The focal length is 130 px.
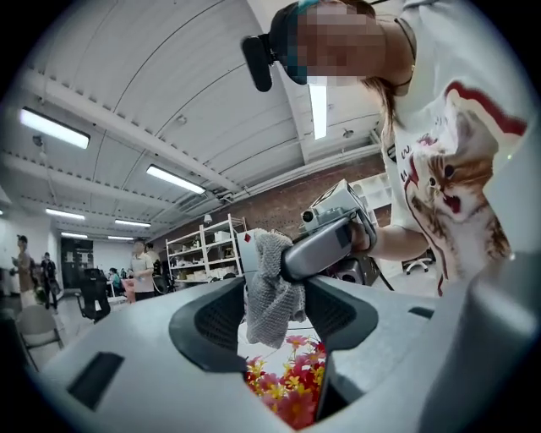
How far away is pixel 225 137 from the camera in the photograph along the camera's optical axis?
75.41 inches

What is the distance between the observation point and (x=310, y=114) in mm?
1773

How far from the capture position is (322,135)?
1.84 meters

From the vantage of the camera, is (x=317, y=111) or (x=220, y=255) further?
(x=220, y=255)

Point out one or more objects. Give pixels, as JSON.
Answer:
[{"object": "flowers", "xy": [292, 391]}]

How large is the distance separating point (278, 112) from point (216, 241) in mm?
3060

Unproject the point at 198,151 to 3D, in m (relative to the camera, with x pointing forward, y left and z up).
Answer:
(2.022, 1.354, 1.147)

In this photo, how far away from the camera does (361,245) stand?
152mm

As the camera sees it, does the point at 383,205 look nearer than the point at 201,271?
Yes

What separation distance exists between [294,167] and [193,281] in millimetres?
4312

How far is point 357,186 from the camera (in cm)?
242.4

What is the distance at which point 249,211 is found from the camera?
11.573ft

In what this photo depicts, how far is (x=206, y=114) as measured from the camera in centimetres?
141.5

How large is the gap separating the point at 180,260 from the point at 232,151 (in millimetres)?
3856

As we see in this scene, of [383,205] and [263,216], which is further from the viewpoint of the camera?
[263,216]

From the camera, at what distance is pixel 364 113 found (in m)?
1.75

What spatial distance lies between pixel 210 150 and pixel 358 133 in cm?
319.4

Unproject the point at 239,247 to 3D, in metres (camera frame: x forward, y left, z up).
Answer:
(2.752, 0.721, -0.741)
